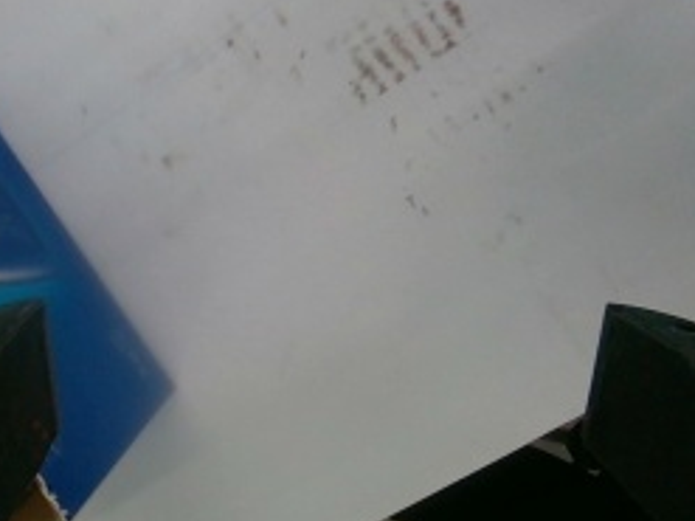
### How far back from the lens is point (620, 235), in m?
0.376

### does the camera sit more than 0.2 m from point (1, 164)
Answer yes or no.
yes

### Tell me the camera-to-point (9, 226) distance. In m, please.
0.287

